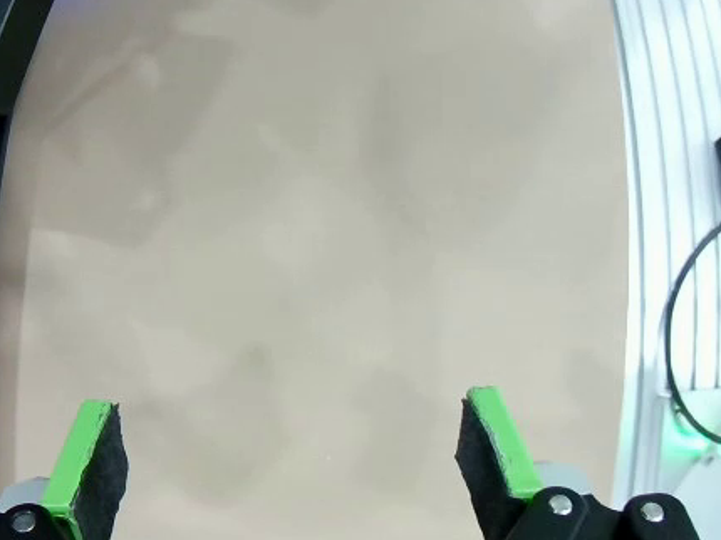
(1) Can you see whether pixel x=421, y=301 or pixel x=695, y=116 is farther from the camera? Answer in a sentence.
Solution: Of the two, pixel x=421, y=301 and pixel x=695, y=116, the farther is pixel x=695, y=116.
(2) What's the range from the camera to pixel x=716, y=24? Answer in a sentence.
Solution: Pixel x=716, y=24 sits 50.3 centimetres from the camera.
(3) what depth is pixel x=518, y=267 at
Answer in a sentence.
Solution: The camera is separated from pixel x=518, y=267 by 28.4 centimetres.
(4) What distance separates pixel x=626, y=490 from the camera? Answer in a sentence.
Solution: In this image, the depth of pixel x=626, y=490 is roughly 42.9 centimetres.
(5) How far off is pixel x=67, y=217 from whoever took this picture? Answer in a sentence.
Solution: In this image, the depth of pixel x=67, y=217 is roughly 24.7 centimetres.
(6) Depth reading at pixel x=495, y=413? Answer in a sentence.
Solution: The range from the camera to pixel x=495, y=413 is 12.0 centimetres.
(7) How far off is pixel x=518, y=267 from pixel x=67, y=217? Answer in a sentence.
Solution: From pixel x=67, y=217 to pixel x=518, y=267 it is 21.0 centimetres.
